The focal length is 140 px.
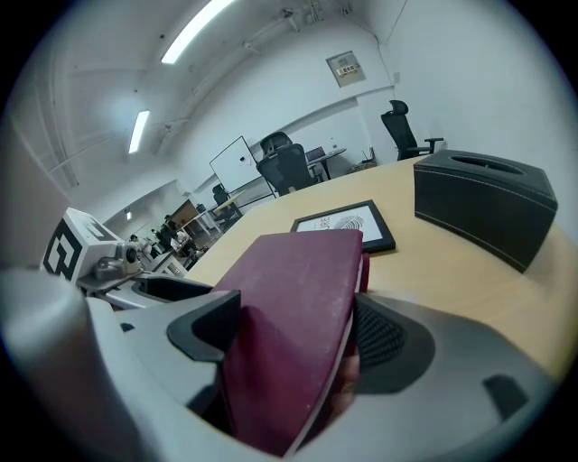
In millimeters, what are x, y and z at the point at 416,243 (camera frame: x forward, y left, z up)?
(161, -181, -23)

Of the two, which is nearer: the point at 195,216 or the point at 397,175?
the point at 397,175

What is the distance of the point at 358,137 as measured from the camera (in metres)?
1.908

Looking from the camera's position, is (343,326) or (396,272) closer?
(343,326)

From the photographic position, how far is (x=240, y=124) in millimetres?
2220

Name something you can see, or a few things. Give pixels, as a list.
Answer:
- black box [483, 203]
- cover [298, 289]

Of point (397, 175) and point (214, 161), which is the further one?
point (214, 161)

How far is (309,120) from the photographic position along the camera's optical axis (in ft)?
6.459

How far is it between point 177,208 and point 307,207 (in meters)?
6.145

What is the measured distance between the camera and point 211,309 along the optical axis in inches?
2.29

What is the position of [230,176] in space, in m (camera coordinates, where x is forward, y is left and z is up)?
(2.828, 1.438, 1.171)

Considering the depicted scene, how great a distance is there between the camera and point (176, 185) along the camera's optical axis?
3.650 meters

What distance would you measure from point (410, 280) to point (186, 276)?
0.613 m

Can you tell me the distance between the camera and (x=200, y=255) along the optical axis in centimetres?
267.0

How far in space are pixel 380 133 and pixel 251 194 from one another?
292.7 cm

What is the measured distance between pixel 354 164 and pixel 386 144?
65.1 cm

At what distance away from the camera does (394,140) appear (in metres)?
1.096

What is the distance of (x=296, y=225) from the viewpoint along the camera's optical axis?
34.2 cm
